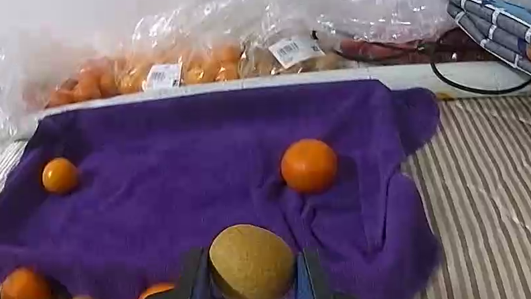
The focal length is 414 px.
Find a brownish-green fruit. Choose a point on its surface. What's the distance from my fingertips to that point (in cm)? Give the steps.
Where the fingertips would meet: pixel (255, 269), depth: about 12.9 cm
Brownish-green fruit: pixel (251, 266), depth: about 10.8 cm
Forward = object depth - fingertip depth = 10.8 - 12.9 = -2.1 cm
Right of the fingertips: about -0.1 cm
Down from the fingertips: about -0.7 cm
Total distance = sqrt(forward^2 + right^2 + down^2) = sqrt((-2.1)^2 + (-0.1)^2 + (-0.7)^2) = 2.2 cm
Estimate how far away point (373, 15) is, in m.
0.390
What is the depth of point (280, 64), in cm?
42.2
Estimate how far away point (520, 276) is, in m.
0.198
